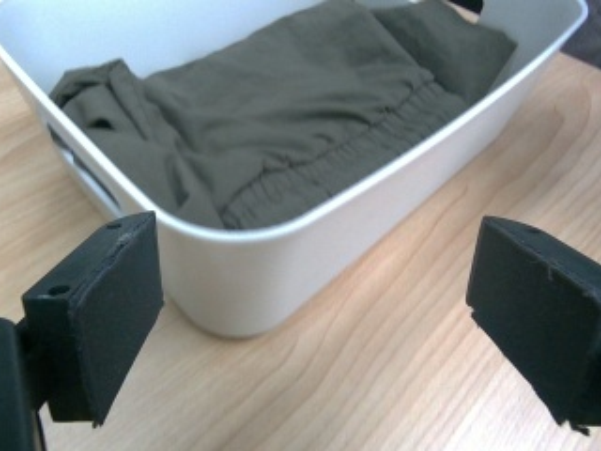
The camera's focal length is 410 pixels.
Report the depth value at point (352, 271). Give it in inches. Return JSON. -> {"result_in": 8.8}
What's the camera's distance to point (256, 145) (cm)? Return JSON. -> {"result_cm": 21.1}
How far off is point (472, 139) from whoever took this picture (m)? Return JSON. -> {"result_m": 0.221}
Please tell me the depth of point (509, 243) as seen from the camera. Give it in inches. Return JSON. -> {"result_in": 3.4}
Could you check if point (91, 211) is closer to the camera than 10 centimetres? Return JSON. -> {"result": false}
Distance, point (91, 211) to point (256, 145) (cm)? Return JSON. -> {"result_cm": 10.6}
